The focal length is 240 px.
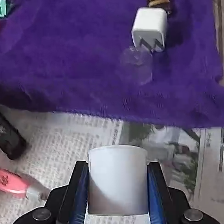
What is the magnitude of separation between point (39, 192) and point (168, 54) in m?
0.155

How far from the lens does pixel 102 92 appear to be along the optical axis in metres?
0.162

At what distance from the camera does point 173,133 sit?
175mm

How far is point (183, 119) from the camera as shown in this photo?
0.163 meters

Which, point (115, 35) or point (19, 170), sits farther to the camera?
point (115, 35)

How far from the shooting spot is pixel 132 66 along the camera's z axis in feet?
0.594

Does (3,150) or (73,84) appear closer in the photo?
(73,84)

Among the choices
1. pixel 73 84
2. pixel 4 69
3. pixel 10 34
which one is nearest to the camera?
pixel 73 84

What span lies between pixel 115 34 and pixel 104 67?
42 millimetres

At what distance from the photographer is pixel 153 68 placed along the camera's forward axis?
200 millimetres

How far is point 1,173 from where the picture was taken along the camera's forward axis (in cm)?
17.7

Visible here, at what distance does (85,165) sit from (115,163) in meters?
0.018

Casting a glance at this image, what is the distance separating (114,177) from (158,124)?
0.280 feet

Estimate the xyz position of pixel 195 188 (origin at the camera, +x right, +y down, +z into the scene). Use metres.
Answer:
(0.057, 0.053, 0.153)

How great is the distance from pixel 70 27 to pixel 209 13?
145 millimetres

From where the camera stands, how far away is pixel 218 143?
16.3cm

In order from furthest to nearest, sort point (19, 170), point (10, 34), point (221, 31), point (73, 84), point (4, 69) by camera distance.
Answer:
1. point (10, 34)
2. point (4, 69)
3. point (221, 31)
4. point (19, 170)
5. point (73, 84)

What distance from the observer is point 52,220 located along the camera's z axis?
77 millimetres

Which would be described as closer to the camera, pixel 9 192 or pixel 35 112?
pixel 9 192

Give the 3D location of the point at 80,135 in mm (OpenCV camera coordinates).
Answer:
(-25, 19, 192)

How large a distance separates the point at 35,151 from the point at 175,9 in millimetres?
192

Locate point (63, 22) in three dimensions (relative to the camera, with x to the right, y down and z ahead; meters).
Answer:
(-0.055, -0.101, 0.256)

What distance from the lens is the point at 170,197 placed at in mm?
91
